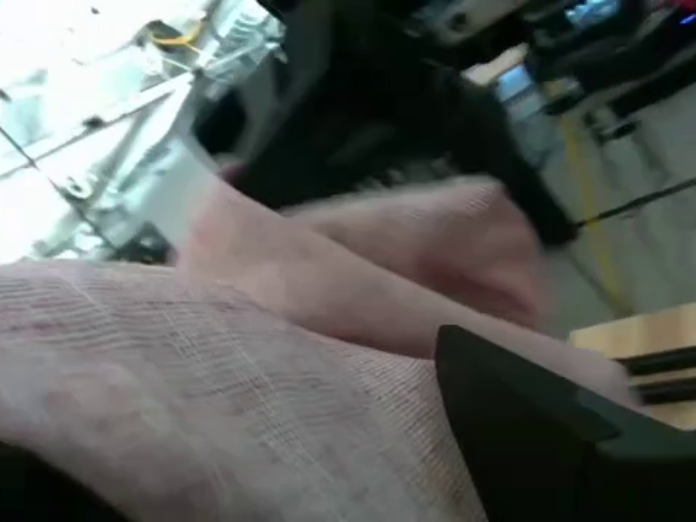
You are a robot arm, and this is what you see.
Depth reading at point (x=371, y=67) in mm?
Answer: 153
How far does point (x=399, y=432) lie from the point of view of this shot in mm?
Answer: 87
How far does point (x=239, y=438) lie from the point of view of this shot in mm?
Answer: 68
Distance from point (x=371, y=67) to point (x=399, y=432) in mm?
Answer: 115
How far is point (x=406, y=392) from point (x=199, y=419) in mm?
Answer: 44
